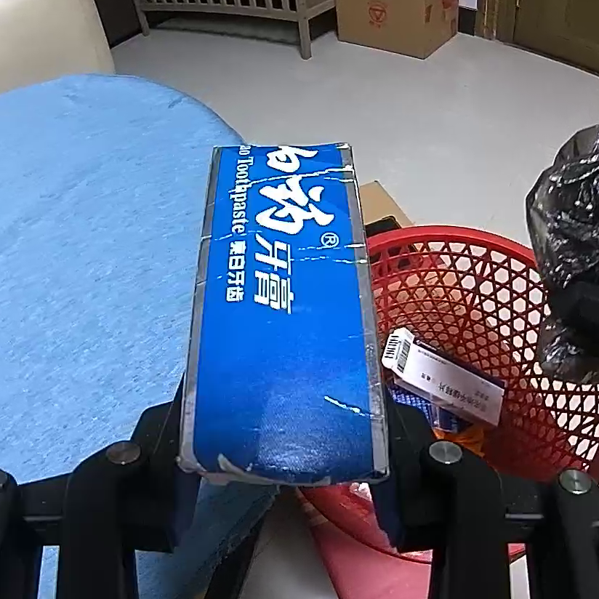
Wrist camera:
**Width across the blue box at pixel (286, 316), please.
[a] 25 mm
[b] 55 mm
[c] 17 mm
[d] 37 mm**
[d] 37 mm

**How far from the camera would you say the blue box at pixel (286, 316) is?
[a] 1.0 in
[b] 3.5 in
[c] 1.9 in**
[b] 3.5 in

